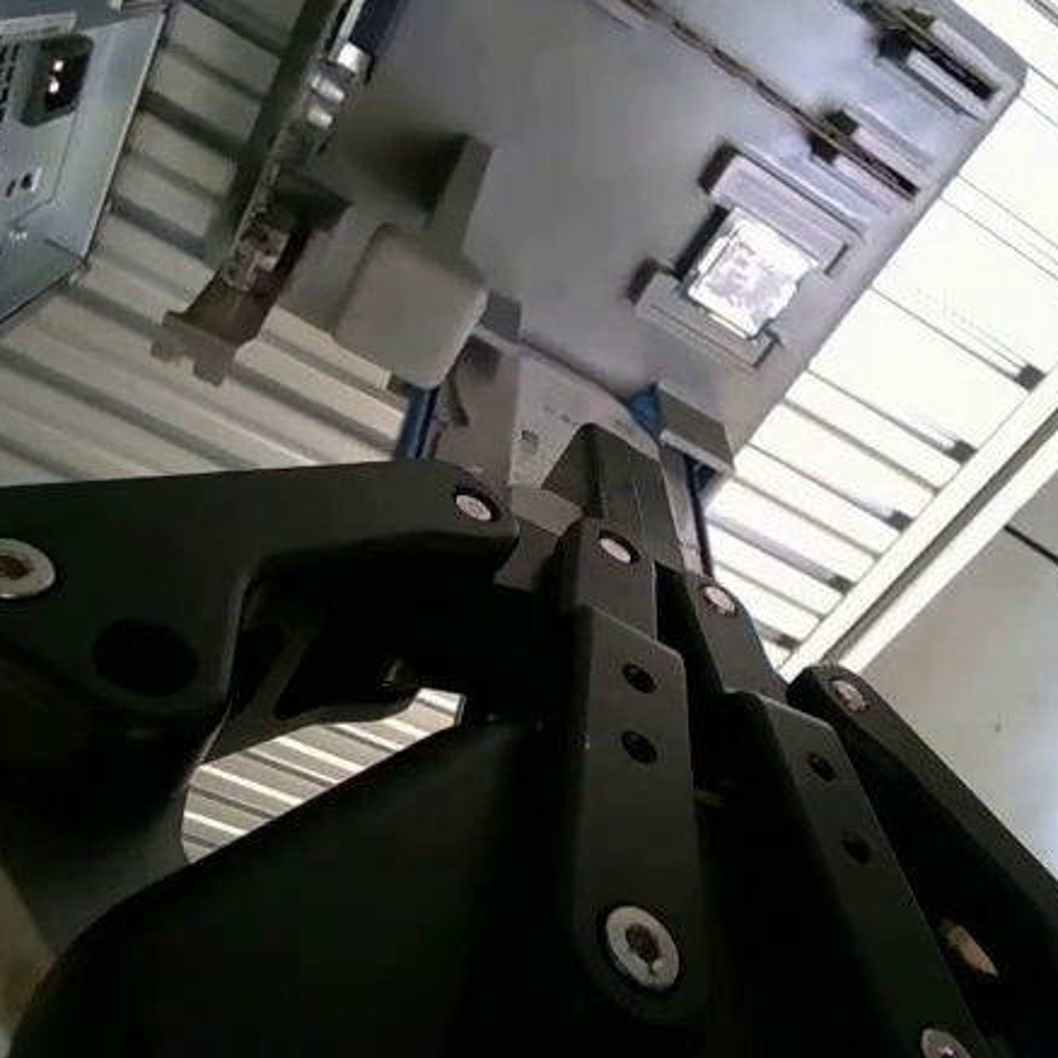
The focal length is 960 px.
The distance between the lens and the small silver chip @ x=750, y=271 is 337 millimeters.
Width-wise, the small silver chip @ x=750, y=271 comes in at 35 millimeters.
